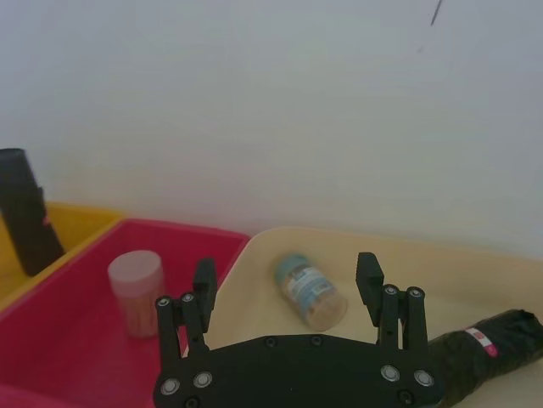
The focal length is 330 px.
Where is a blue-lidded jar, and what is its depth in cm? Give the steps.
Position in the image: (310, 292)
Endpoints: (280, 261), (337, 322)
Apparent size = √((337 - 280)² + (322 - 261)²) = 83 px
True size ≈ 9.7 cm
Distance from the camera = focal length × true size / apparent size = 330 × 9.7 / 83 = 38.6 cm
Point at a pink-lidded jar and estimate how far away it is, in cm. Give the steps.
Position in the image: (137, 275)
Endpoints: (131, 251), (146, 336)
Apparent size = √((146 - 131)² + (336 - 251)²) = 86 px
True size ≈ 8.9 cm
Distance from the camera = focal length × true size / apparent size = 330 × 8.9 / 86 = 34.2 cm
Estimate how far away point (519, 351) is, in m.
0.302
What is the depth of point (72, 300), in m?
0.354
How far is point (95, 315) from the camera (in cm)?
37.7
